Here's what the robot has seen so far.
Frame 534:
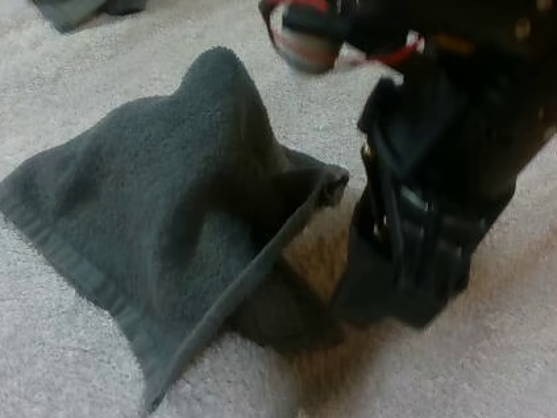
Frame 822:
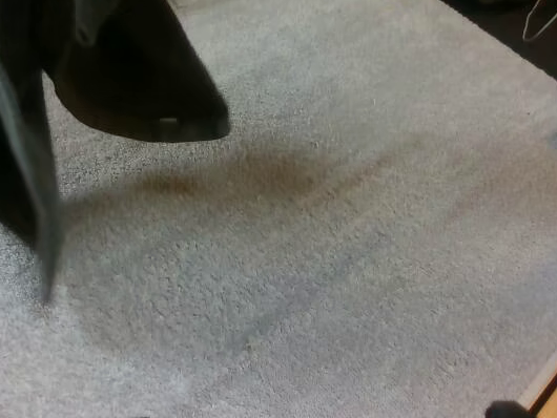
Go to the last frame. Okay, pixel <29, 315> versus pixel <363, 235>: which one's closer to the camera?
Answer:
Pixel <29, 315>, I think.
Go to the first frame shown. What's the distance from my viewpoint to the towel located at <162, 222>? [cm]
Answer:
35.5cm or so.
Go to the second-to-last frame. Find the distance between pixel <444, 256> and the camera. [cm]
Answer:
Estimated at 28.9cm.
